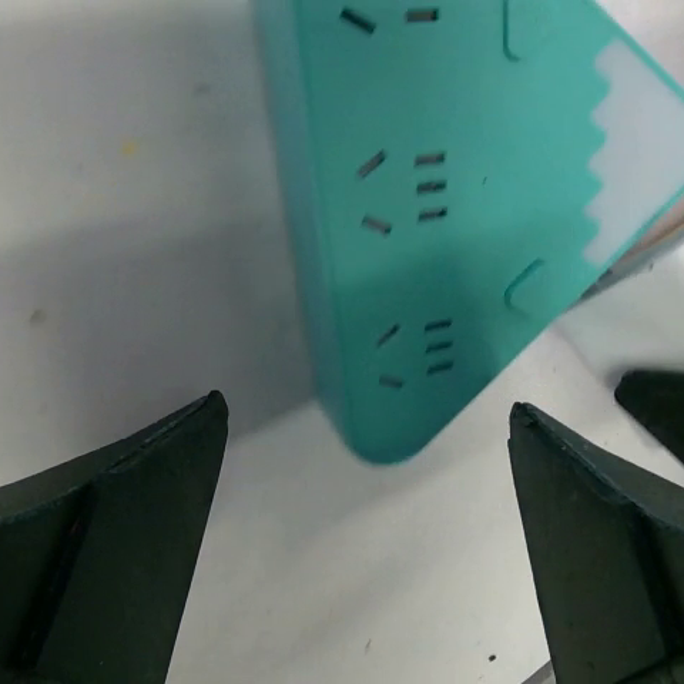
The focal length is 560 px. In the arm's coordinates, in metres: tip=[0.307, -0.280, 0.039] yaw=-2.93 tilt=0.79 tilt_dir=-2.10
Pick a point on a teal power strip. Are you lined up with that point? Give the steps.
Teal power strip: pixel (480, 150)
Going straight down, the gripper lands at: (366, 411)
Error right in the image ≈ 0.024 m
Error up in the image ≈ 0.067 m
Image right, in the arm's axes = (cos(yaw), sin(yaw)) = (cos(-2.93), sin(-2.93)) = (-0.978, -0.210)
Image up, in the arm's axes = (-sin(yaw), cos(yaw)) = (0.210, -0.978)
Move = error right × image right + error up × image up = 0.024 × (-0.978, -0.210) + 0.067 × (0.210, -0.978) = (-0.009, -0.071) m
New position = tip + move = (0.307, -0.280) + (-0.009, -0.071) = (0.298, -0.351) m
Distance to move = √((-0.009)² + (-0.071)²) = 0.072 m
Lined up (within 0.02 m)? 0.072 ≥ 0.02, so no
